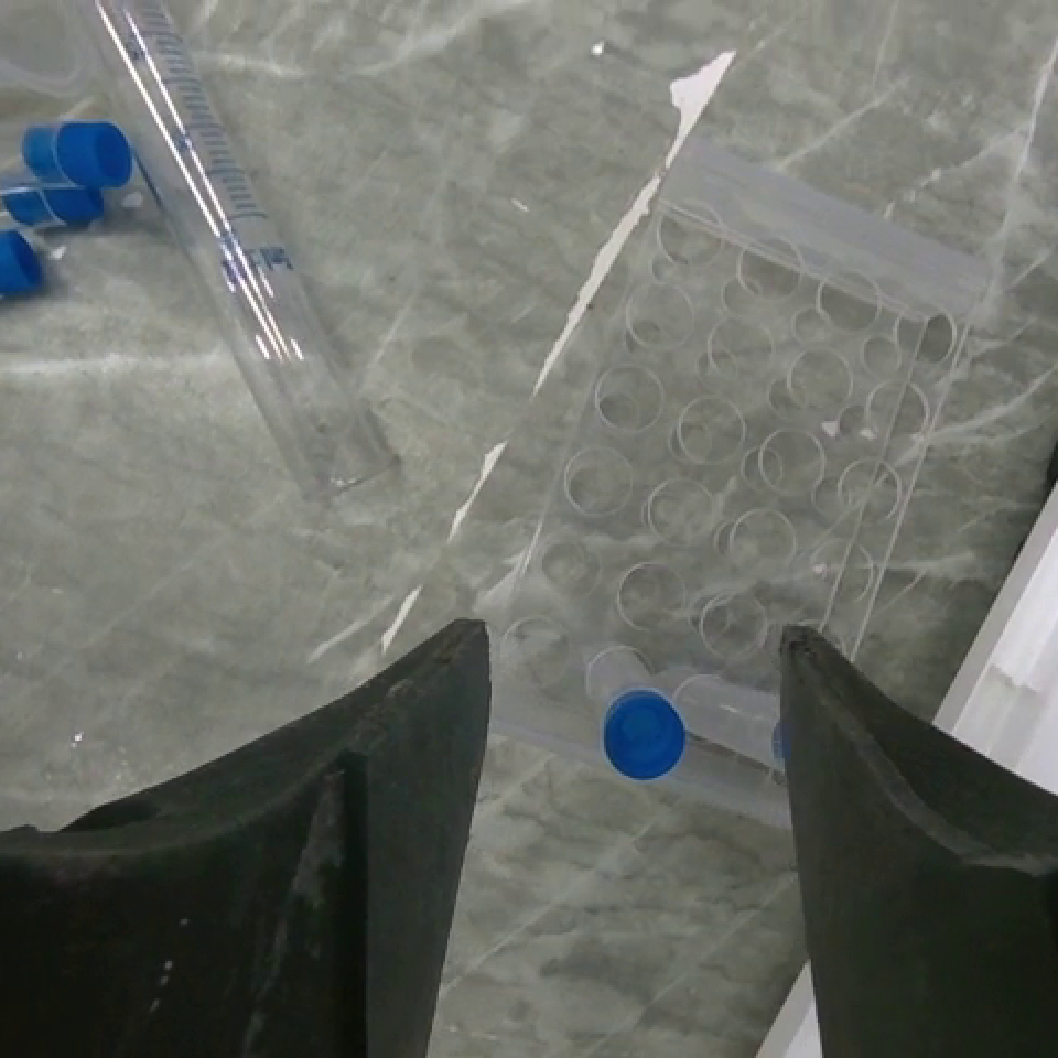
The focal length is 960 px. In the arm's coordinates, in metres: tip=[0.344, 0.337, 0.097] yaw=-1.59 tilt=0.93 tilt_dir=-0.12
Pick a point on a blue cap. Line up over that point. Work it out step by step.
Blue cap: pixel (646, 739)
Where the gripper would land: (600, 618)
Gap right in the image ≈ 0.002 m
Gap up in the image ≈ -0.015 m
Image right, in the arm's axes = (cos(yaw), sin(yaw)) = (cos(-1.59), sin(-1.59)) = (-0.019, -1.000)
Image up, in the arm's axes = (-sin(yaw), cos(yaw)) = (1.000, -0.019)
Move = gap right * image right + gap up * image up = 0.002 * (-0.019, -1.000) + (-0.015) * (1.000, -0.019) = (-0.015, -0.002) m
Goal = tip + move = (0.344, 0.337) + (-0.015, -0.002) = (0.329, 0.335) m
Length of the move = sqrt((-0.015)^2 + (-0.002)^2) = 0.015 m
Lined up already (within 0.02 m)? 0.015 < 0.02, so yes
